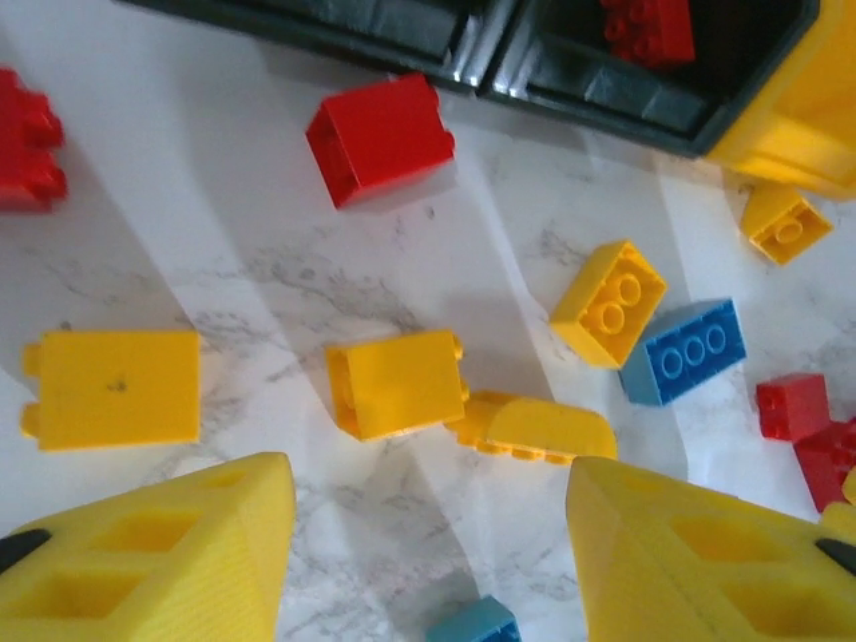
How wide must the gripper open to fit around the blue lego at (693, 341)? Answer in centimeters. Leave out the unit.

3.5

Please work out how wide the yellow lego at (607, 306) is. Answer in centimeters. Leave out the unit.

3.6

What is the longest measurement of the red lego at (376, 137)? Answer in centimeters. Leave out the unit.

4.8

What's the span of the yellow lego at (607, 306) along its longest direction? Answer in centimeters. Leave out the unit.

5.2

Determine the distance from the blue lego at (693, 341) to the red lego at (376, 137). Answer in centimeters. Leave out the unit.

17.6

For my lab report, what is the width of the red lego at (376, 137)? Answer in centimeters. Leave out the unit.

3.3

